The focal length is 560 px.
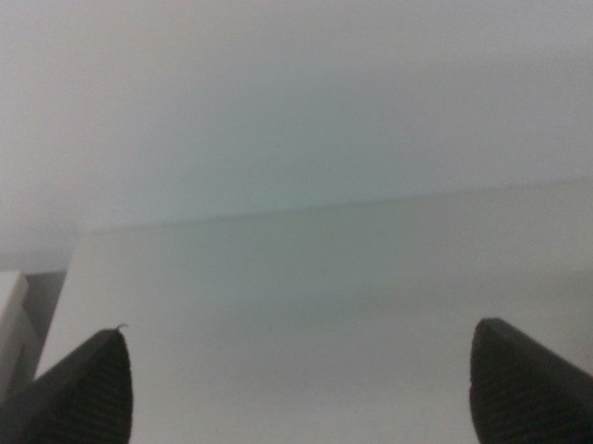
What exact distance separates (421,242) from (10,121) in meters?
0.479

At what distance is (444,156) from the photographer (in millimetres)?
692

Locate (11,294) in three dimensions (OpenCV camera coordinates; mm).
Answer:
(-322, 82, 631)

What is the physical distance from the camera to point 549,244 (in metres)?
0.628

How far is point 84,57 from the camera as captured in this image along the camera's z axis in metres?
0.580

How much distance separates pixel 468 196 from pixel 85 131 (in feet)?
1.534

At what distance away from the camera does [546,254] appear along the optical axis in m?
0.615

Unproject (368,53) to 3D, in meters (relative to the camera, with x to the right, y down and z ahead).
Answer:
(0.078, -0.183, 0.608)

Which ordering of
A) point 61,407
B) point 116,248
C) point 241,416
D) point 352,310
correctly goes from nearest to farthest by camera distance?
point 61,407, point 241,416, point 352,310, point 116,248

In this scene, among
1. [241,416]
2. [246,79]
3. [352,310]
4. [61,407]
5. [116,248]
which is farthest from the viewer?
[116,248]

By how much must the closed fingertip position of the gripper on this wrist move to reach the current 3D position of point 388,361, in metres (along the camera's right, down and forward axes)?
(0.082, 0.100, 0.395)

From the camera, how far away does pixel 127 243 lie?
2.256 ft

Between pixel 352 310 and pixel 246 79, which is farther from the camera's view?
pixel 246 79

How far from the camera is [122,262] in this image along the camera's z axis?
66.0 centimetres

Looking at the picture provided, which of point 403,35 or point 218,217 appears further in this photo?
point 218,217

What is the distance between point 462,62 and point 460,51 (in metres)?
0.014

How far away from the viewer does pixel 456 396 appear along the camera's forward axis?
0.481 m

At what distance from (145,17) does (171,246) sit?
0.262 meters

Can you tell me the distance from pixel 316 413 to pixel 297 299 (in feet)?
0.456

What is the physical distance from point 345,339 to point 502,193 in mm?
313

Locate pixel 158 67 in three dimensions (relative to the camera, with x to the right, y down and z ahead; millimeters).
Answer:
(-146, -165, 594)

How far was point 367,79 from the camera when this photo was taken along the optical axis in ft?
2.052

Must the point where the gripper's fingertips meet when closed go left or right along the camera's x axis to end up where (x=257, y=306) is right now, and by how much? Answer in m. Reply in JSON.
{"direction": "left", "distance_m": 0.043}

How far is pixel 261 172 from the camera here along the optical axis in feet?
2.234

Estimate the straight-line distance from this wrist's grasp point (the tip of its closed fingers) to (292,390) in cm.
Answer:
40.0

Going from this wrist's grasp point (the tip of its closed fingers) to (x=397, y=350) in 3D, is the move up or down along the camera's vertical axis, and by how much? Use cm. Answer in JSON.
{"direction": "down", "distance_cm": 9.2}
